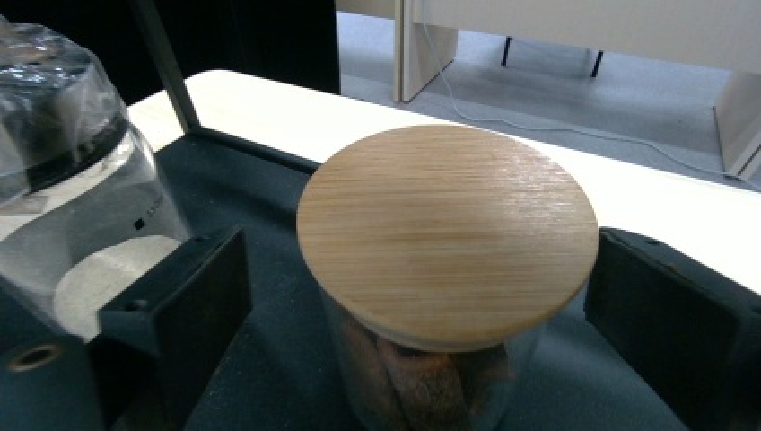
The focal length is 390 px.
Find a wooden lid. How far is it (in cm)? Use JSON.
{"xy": [447, 223], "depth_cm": 8.6}
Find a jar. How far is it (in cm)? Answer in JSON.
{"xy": [94, 225], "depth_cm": 11.3}
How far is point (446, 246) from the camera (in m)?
0.081
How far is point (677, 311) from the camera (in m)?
0.072
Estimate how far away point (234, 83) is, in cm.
37.7
